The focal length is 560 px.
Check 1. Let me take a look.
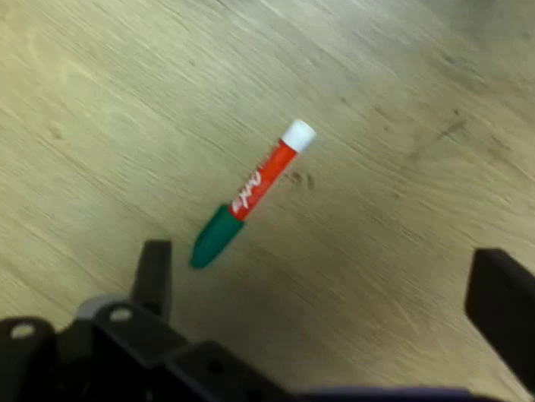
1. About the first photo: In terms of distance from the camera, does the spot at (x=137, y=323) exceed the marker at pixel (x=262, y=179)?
No.
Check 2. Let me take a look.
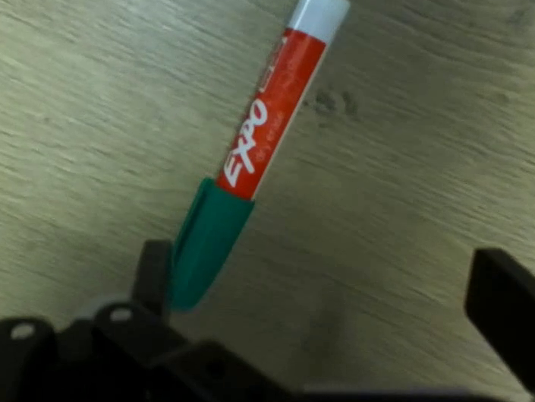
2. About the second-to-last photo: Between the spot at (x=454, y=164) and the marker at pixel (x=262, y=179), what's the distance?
Somewhere around 127mm.
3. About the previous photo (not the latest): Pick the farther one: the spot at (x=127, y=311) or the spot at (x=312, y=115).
The spot at (x=312, y=115) is deeper.
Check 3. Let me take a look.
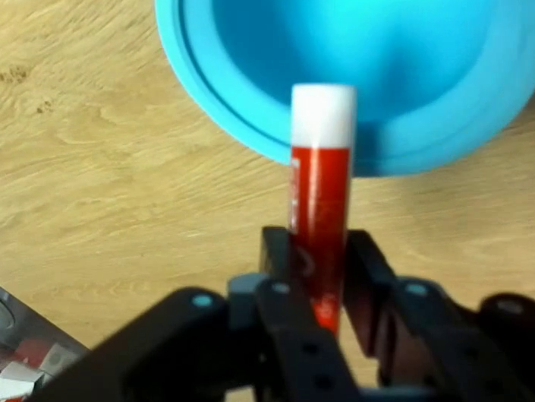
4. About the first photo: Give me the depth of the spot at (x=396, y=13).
363mm, roughly.
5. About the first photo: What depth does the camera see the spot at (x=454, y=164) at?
That's 386mm.
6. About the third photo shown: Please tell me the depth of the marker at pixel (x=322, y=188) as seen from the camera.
I'd say 152mm.
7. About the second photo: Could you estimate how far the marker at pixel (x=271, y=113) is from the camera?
About 203mm.
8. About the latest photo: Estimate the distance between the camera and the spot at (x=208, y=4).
Around 170mm.
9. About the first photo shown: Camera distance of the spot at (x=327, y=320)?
Roughly 420mm from the viewpoint.
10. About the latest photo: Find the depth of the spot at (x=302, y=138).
The camera is 152mm from the spot at (x=302, y=138).
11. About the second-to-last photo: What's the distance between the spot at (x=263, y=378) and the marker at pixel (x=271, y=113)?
Roughly 128mm in a straight line.
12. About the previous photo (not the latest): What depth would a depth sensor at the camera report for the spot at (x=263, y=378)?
Looks like 90mm.
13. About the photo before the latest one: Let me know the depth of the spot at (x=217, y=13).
About 202mm from the camera.
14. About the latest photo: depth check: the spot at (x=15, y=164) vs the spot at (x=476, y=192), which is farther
The spot at (x=15, y=164) is more distant.
